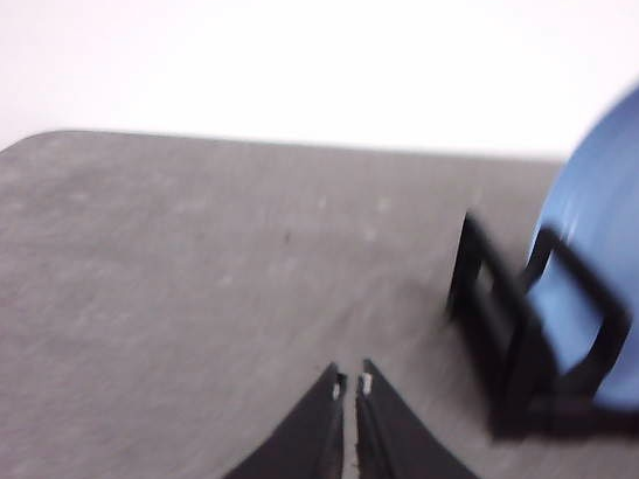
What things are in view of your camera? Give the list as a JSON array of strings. ["black rack", "round blue object", "gray surface", "dark gripper fingers", "white background"]
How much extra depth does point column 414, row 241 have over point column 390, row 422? Around 40 cm, I think.
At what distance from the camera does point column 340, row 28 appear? Its depth is about 67 cm.
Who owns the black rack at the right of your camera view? Can't tell from the photo.
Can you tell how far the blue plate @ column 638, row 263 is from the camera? Approximately 32 cm.
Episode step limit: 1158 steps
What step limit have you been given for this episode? 1158 steps
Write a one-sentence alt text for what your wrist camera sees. A blurry view of a gray surface with a black rack holding something round and blue at the right, and dark gripper fingers at the bottom.
